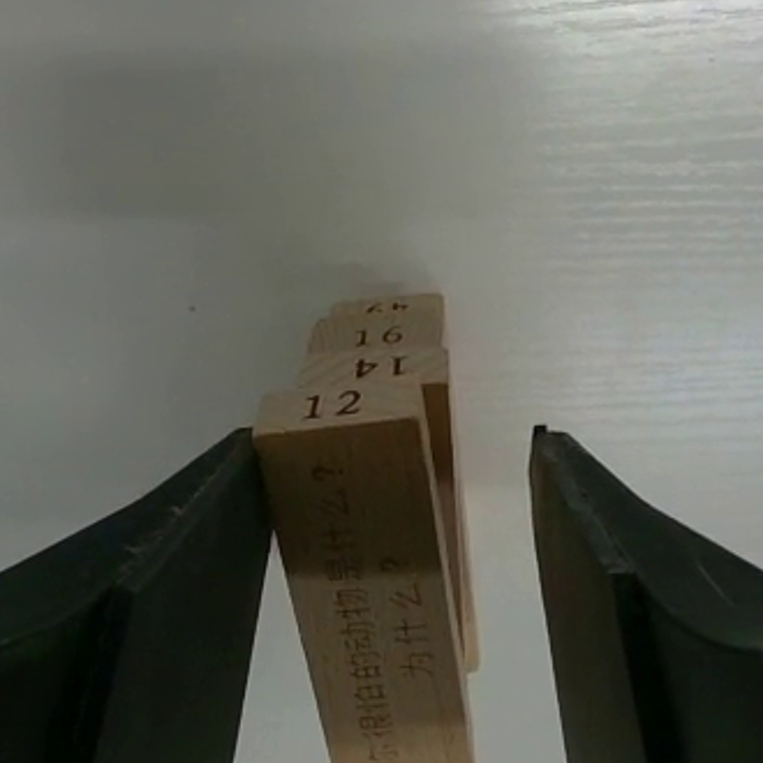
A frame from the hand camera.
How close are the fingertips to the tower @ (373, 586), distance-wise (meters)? 0.023m
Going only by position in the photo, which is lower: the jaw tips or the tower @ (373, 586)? the tower @ (373, 586)
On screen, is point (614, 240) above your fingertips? yes
